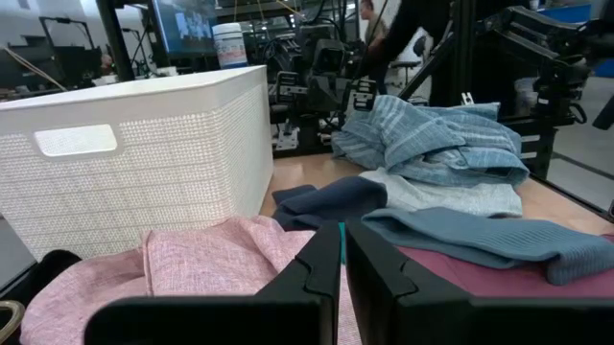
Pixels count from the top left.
In the comparison of the black cloth at (355, 195) and the pink cloth at (221, 260), the gripper's nearest is the pink cloth.
Before approaching the ribbed teal cloth at (497, 243), the arm must first move 17 cm right and 11 cm down.
The distance separating the maroon cloth at (519, 282) from the fingertips is 26 cm.
Seen from the camera, the ribbed teal cloth at (497, 243) lies at a depth of 30 cm.
